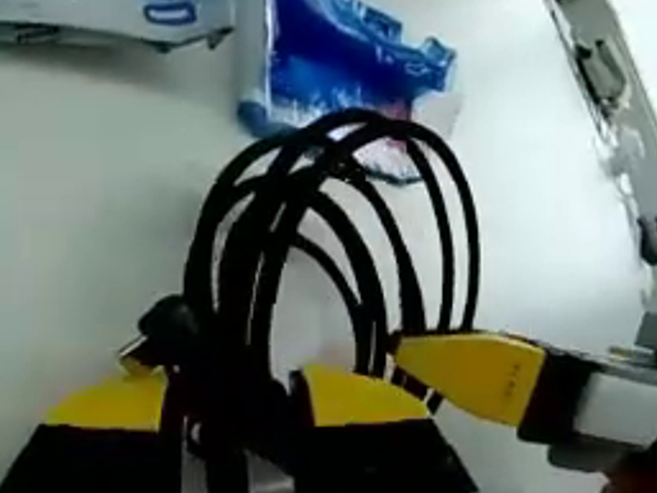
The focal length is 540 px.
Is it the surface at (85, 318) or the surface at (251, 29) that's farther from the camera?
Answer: the surface at (251, 29)
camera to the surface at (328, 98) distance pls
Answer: 22.0 cm
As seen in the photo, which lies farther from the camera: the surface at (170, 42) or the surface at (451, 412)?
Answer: the surface at (451, 412)
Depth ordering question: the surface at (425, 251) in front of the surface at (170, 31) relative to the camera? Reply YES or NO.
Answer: NO
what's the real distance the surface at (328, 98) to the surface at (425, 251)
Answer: 9.6 cm
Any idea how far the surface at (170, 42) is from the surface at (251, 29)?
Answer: 4.9 cm
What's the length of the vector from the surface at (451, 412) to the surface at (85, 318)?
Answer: 18.9 cm
